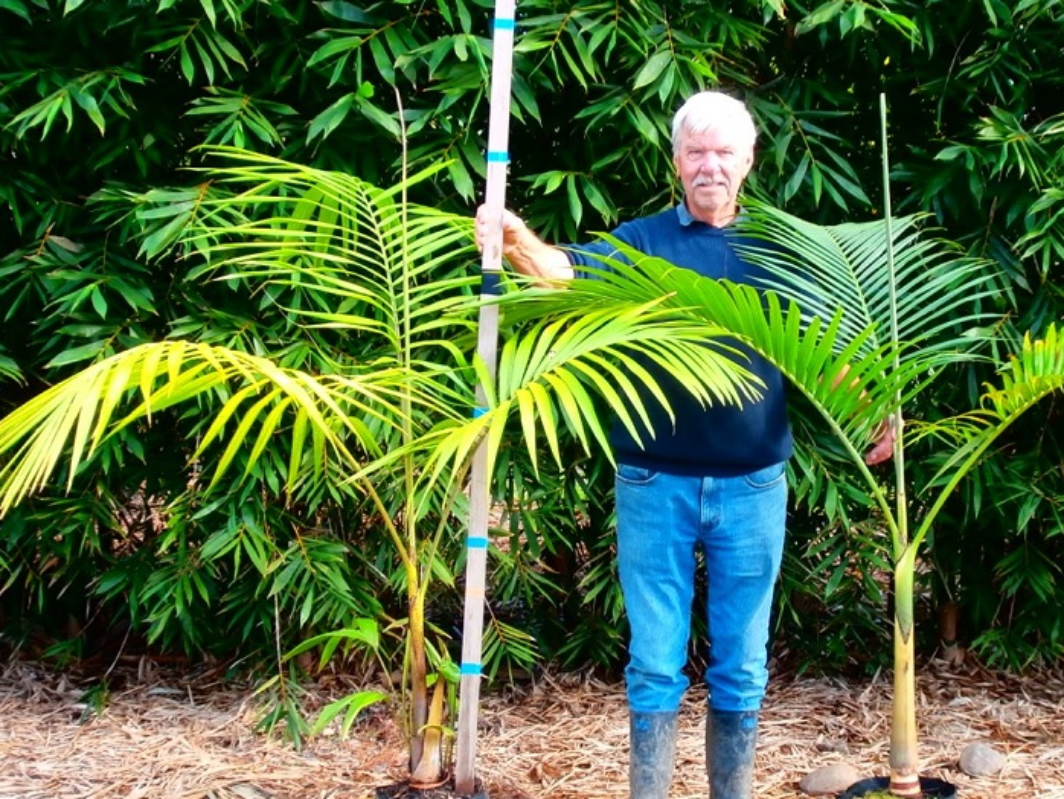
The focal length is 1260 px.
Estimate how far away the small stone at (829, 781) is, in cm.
322.5
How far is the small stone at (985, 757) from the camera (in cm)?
336.7
